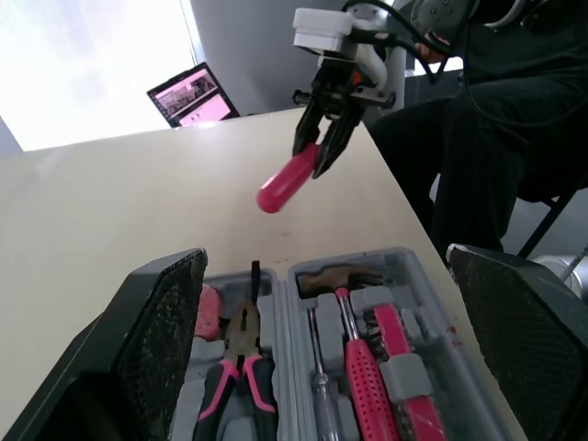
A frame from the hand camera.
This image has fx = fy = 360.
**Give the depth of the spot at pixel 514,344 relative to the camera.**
7.4 cm

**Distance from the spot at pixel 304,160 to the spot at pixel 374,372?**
19.2 cm

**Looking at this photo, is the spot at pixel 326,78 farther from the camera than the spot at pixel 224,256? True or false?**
false

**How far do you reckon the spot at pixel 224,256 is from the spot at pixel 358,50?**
23.7 cm

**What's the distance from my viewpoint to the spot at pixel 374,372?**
24.5 cm

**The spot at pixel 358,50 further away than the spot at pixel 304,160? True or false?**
false

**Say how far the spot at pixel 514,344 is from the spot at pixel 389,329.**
20.5 cm

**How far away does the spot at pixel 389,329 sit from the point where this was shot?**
27.0 cm

